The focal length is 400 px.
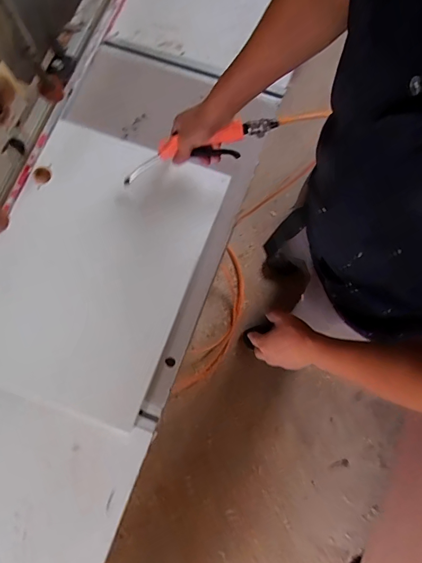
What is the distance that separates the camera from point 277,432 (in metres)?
1.395

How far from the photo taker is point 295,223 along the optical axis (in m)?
0.622

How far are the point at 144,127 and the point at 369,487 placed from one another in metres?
1.296

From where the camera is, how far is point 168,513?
1331 mm

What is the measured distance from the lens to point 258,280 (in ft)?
4.943

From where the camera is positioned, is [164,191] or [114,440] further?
[164,191]

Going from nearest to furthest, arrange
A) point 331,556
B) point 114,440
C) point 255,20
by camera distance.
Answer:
1. point 114,440
2. point 255,20
3. point 331,556

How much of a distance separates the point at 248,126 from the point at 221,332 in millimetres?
905

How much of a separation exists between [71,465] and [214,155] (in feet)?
1.864

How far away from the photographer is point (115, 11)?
2.745 ft

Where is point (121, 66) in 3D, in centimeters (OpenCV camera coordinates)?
(-18.5, -44.6, 83.3)

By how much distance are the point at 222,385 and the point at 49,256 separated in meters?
0.862

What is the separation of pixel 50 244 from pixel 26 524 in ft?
1.514

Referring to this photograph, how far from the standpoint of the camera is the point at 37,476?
0.657 meters

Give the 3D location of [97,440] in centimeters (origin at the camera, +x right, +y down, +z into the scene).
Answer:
(-18.6, 26.1, 66.2)

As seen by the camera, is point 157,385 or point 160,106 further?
point 160,106

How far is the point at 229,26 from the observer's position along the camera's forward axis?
84.9cm

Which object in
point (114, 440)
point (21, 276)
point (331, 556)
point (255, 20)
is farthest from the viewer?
point (331, 556)

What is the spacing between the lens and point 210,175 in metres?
0.736

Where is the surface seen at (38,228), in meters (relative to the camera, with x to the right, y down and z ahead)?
(-0.307, -0.094, 0.717)

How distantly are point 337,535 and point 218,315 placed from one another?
0.815m

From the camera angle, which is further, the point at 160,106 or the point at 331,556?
the point at 331,556

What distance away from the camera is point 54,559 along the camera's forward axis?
61.9cm
